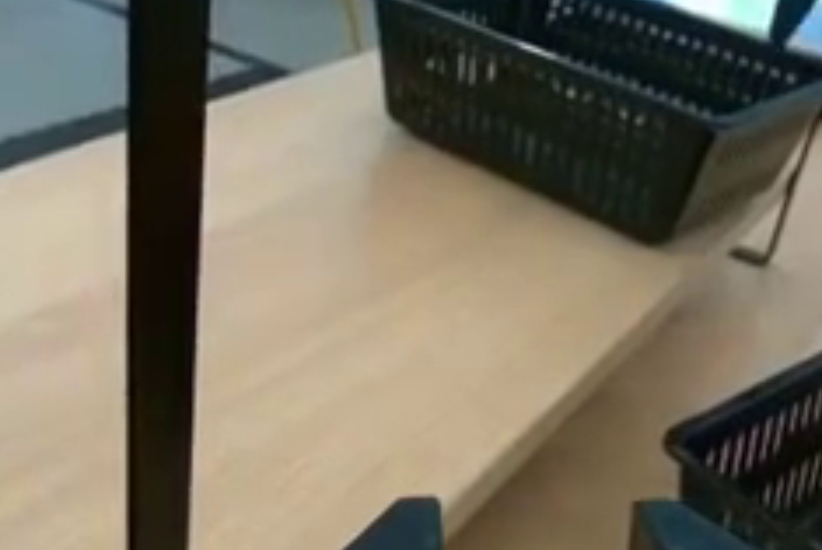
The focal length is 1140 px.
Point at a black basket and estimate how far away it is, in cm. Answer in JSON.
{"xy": [599, 96], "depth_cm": 37.9}
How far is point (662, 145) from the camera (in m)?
0.38
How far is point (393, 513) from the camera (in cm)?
10.2
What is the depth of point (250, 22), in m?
3.71
